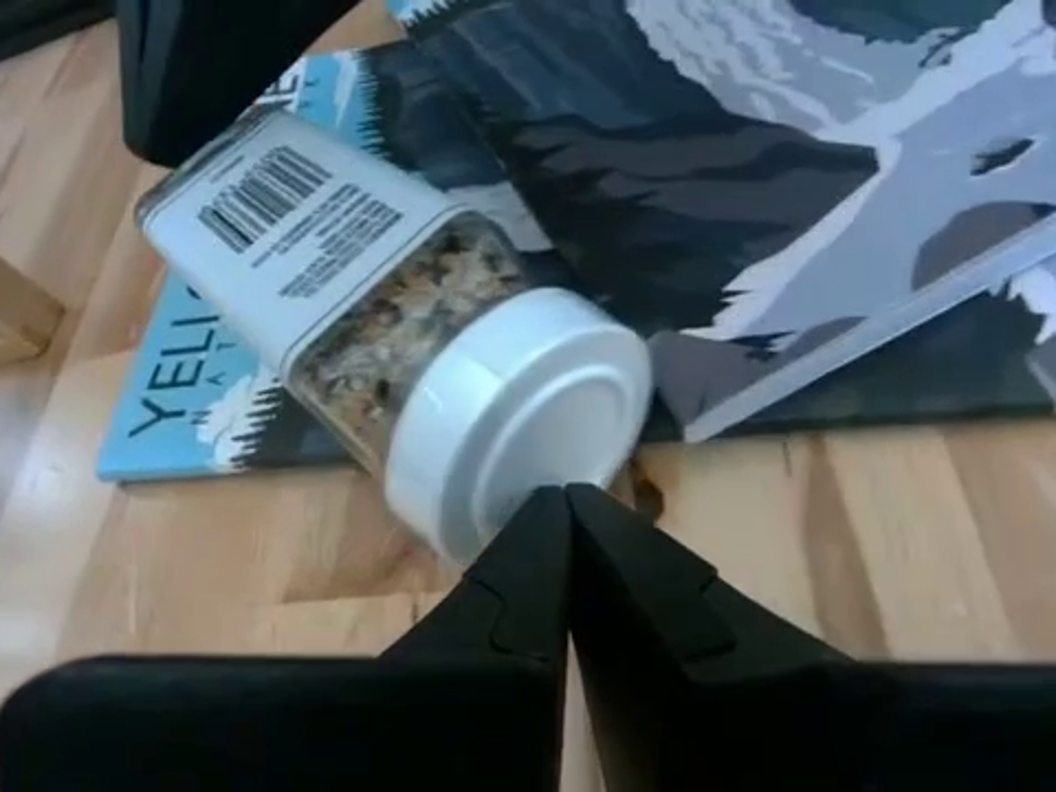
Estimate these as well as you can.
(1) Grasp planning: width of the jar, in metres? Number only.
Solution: 0.042
